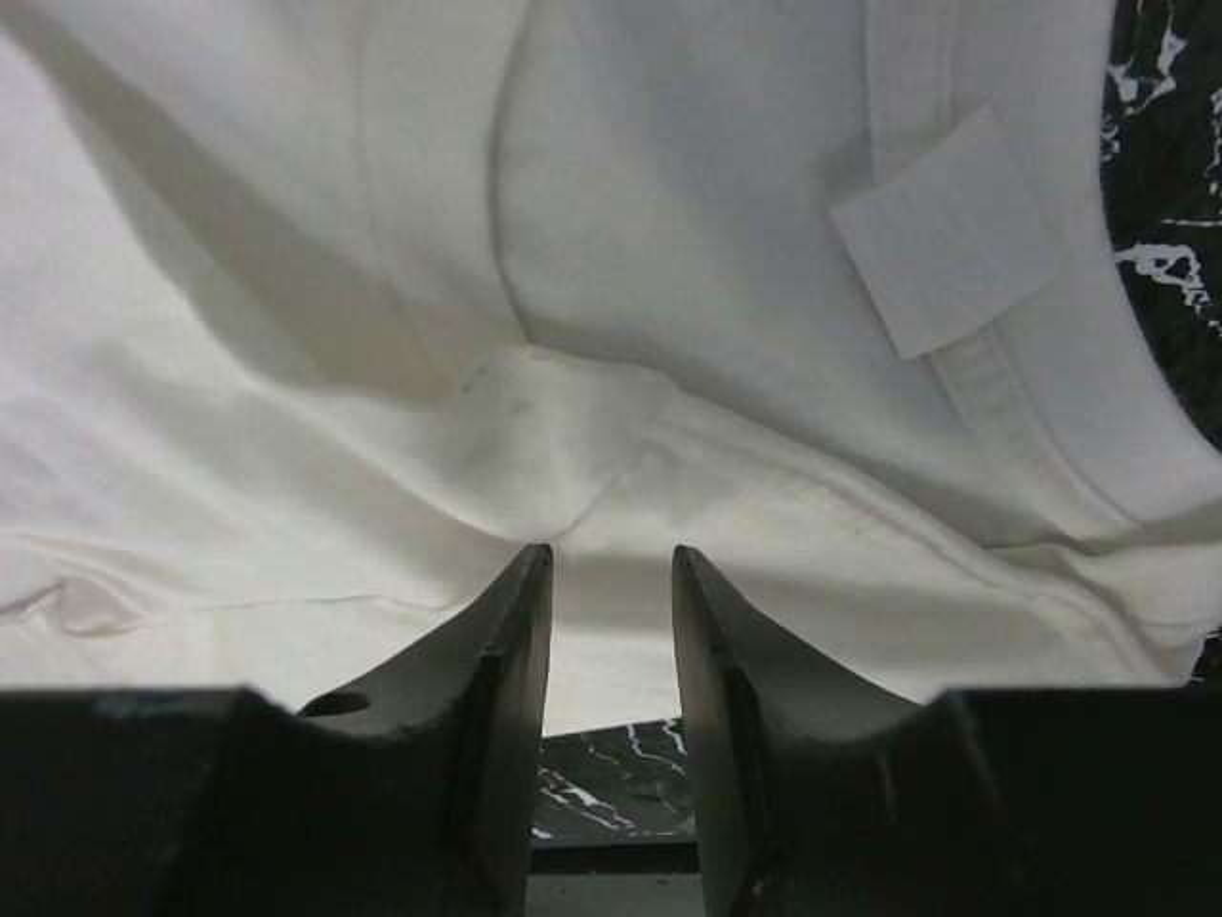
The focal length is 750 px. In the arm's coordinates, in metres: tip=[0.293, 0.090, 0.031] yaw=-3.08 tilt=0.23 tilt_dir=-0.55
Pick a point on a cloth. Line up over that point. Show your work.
Cloth: pixel (392, 291)
Spot straight below the gripper: (625, 502)
Error right in the image ≈ -0.045 m
Error up in the image ≈ 0.045 m
Image right, in the arm's axes = (cos(yaw), sin(yaw)) = (cos(-3.08), sin(-3.08)) = (-0.998, -0.062)
Image up, in the arm's axes = (-sin(yaw), cos(yaw)) = (0.062, -0.998)
Move = error right · image right + error up · image up = -0.045 · (-0.998, -0.062) + 0.045 · (0.062, -0.998) = (0.048, -0.042) m
Target = tip + move = (0.293, 0.090) + (0.048, -0.042) = (0.341, 0.048) m
Distance to move = √(0.048² + (-0.042)²) = 0.064 m
Lined up before moving (within 0.02 m)? 0.064 ≥ 0.02, so no
